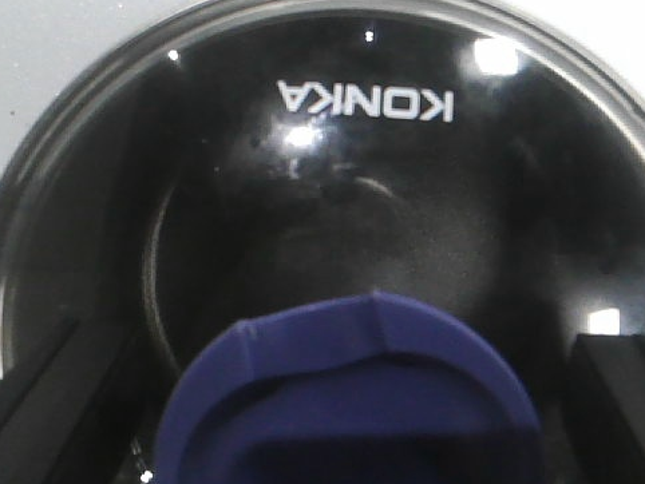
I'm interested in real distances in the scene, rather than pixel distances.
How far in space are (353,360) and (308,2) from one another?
76mm

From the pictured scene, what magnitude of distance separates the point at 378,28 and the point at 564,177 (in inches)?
1.97

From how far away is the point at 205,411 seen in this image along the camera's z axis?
0.10 metres

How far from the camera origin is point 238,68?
138 millimetres

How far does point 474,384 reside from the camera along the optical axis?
0.10 meters

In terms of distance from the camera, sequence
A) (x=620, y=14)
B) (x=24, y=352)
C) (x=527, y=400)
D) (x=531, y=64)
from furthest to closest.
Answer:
(x=620, y=14) → (x=24, y=352) → (x=531, y=64) → (x=527, y=400)

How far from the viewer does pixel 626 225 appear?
137 millimetres

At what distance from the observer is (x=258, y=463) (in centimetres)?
10.6

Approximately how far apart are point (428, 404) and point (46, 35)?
191 millimetres

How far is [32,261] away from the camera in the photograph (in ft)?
0.50

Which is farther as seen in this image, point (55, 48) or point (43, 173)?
point (55, 48)

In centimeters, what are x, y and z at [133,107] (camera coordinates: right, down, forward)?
(-4.1, -2.9, 14.5)

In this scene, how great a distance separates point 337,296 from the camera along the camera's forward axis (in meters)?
0.14

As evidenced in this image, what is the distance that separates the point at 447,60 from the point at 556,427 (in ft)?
0.26

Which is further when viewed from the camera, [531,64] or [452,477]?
[531,64]

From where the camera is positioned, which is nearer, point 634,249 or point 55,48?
point 634,249

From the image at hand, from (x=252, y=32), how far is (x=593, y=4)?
5.24 inches

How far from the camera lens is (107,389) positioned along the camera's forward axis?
9.2 centimetres

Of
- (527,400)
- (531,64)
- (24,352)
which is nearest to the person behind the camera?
(527,400)

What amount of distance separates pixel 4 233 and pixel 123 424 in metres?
0.07

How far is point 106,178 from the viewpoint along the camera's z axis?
147 millimetres

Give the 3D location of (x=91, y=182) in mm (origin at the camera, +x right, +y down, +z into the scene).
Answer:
(-51, -13, 148)

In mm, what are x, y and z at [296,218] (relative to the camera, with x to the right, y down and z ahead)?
(-6, -5, 141)
